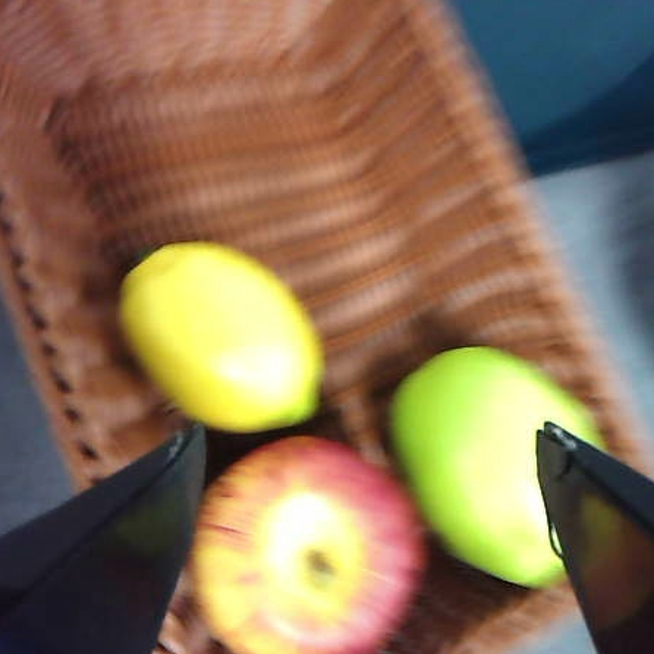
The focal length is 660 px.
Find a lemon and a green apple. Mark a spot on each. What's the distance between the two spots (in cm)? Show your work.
Lemon: at (220, 336), depth ~ 22.9 cm
Green apple: at (478, 456), depth ~ 23.1 cm
Gap in the image plane ~ 9.8 cm
Depth gap = 23.1 - 22.9 = 0.2 cm
Total distance = sqrt(gap in the image plane**2 + depth gap**2) = sqrt(9.8**2 + 0.2**2) = 9.8 cm
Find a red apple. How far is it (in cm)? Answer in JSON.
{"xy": [308, 547], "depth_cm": 20.7}
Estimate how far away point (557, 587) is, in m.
0.242
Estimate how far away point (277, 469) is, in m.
0.214
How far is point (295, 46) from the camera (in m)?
0.324
